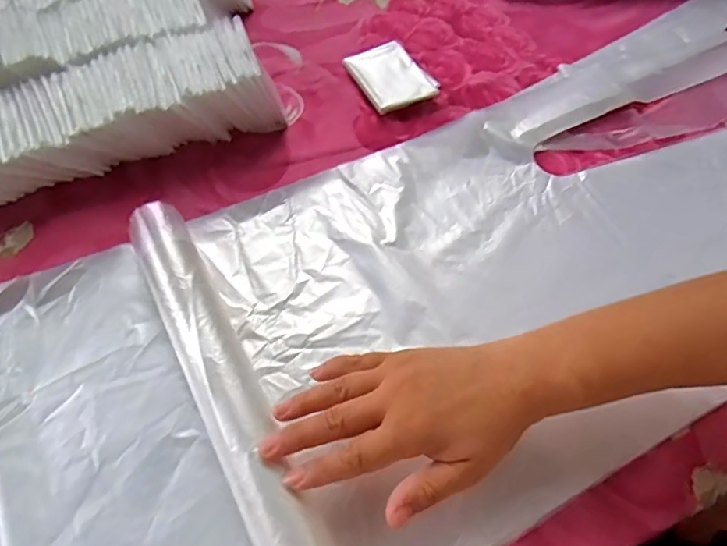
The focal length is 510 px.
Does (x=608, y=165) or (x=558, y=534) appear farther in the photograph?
(x=608, y=165)

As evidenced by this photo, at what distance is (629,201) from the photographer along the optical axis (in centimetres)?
44.5

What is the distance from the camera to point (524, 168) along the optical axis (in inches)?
17.97

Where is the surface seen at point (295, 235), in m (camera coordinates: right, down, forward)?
(-0.055, -0.030, 0.417)

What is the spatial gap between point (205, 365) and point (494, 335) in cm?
20.0

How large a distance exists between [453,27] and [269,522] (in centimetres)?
51.3

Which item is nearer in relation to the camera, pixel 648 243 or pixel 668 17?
pixel 648 243

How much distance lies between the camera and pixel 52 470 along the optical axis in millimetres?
317

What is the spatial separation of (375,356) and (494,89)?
32.3 cm

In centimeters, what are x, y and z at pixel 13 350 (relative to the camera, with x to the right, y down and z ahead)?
(-24.1, 5.4, 35.5)

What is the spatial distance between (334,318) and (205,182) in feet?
0.565

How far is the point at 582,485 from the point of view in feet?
1.073

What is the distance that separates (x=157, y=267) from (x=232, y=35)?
9.02 inches

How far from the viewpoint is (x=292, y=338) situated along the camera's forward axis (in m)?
0.371

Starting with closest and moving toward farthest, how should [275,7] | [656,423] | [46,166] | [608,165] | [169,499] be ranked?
[169,499] < [656,423] < [46,166] < [608,165] < [275,7]

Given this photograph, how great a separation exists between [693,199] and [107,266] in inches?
19.19

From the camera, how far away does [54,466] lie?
0.318 meters

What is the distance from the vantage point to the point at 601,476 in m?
0.331

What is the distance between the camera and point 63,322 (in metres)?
0.370

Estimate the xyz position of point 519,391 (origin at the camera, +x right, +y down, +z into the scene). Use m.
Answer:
(0.085, 0.065, 0.281)

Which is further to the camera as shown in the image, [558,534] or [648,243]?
[648,243]

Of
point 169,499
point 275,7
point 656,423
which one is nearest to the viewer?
point 169,499

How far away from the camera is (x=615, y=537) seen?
0.315m
